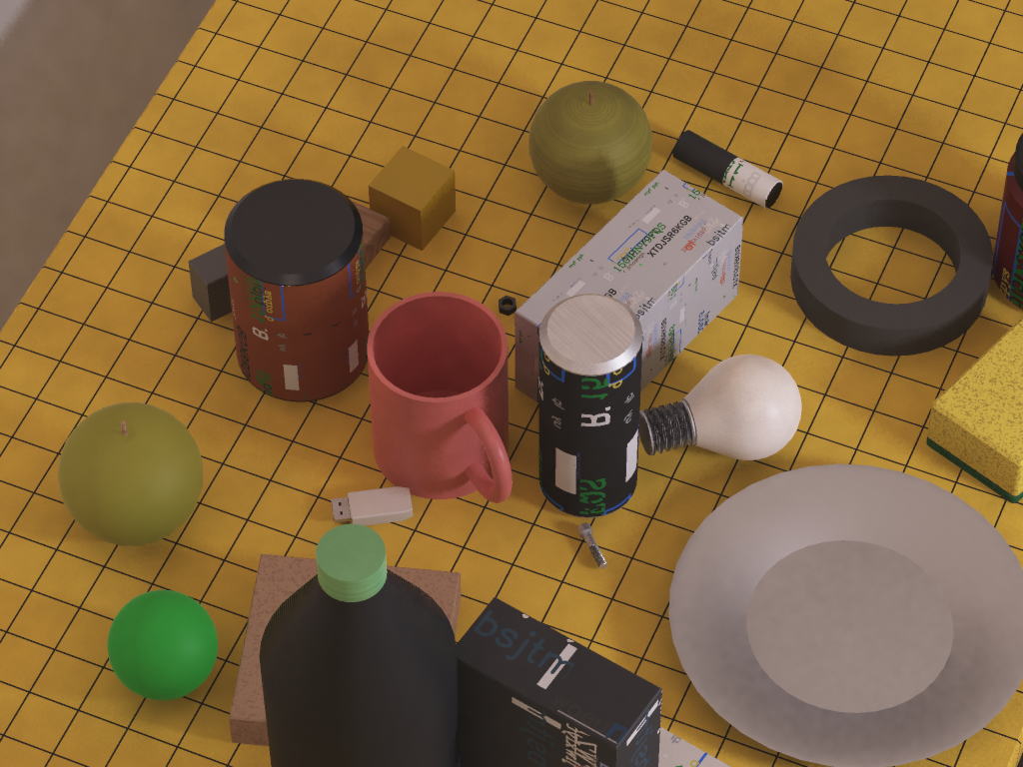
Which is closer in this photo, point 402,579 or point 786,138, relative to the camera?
point 402,579

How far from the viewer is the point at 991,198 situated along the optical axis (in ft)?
6.81

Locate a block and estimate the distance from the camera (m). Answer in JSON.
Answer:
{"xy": [211, 283], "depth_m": 1.998}

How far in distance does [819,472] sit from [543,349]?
187mm

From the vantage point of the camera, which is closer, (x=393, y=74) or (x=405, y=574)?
(x=405, y=574)

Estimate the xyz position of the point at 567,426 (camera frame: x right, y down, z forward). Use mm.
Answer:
(29, 23, 1875)

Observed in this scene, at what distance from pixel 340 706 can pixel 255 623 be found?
0.30m

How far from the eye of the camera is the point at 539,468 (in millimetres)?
1936

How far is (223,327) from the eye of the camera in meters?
2.02

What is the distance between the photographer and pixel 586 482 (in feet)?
6.26

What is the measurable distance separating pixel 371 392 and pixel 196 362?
0.14 meters

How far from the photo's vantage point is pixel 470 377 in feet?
6.47

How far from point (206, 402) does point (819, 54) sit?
436 millimetres

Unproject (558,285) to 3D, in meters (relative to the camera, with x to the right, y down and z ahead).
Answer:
(0.026, -0.053, 1.950)

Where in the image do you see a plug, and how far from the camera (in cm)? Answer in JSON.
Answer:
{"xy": [374, 506], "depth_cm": 193.5}

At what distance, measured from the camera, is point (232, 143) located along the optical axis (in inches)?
82.85

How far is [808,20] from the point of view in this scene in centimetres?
216.1

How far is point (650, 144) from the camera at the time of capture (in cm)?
205.1

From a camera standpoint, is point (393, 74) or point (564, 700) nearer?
point (564, 700)
